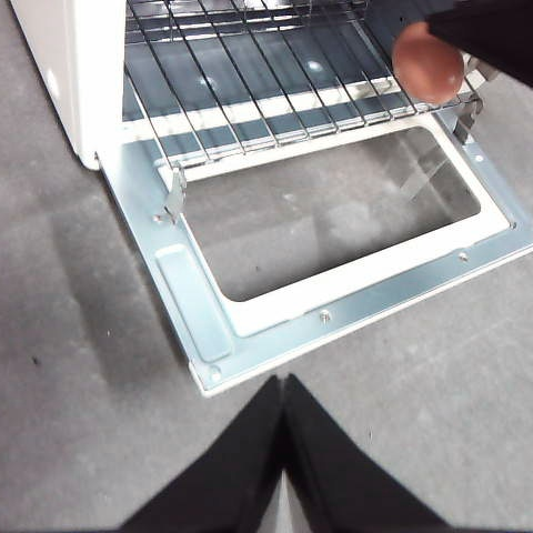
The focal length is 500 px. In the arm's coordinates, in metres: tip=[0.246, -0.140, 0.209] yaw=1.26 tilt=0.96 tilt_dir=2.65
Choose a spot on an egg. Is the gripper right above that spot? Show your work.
Egg: at (429, 61)
Where the gripper would land: (198, 506)
Error right in the picture: about 0.106 m
Error up in the picture: about 0.238 m
Picture right, in the arm's axes = (cos(yaw), sin(yaw)) = (cos(1.26), sin(1.26)) = (0.306, 0.952)
Picture up, in the arm's axes = (-sin(yaw), cos(yaw)) = (-0.952, 0.306)
Move = error right * picture right + error up * picture up = 0.106 * (0.306, 0.952) + 0.238 * (-0.952, 0.306) = (-0.194, 0.174) m
New position = tip + move = (0.246, -0.140) + (-0.194, 0.174) = (0.052, 0.034) m
Distance to move = sqrt((-0.194)^2 + 0.174^2) = 0.261 m
Lined up (within 0.02 m)? 0.261 >= 0.02, so no
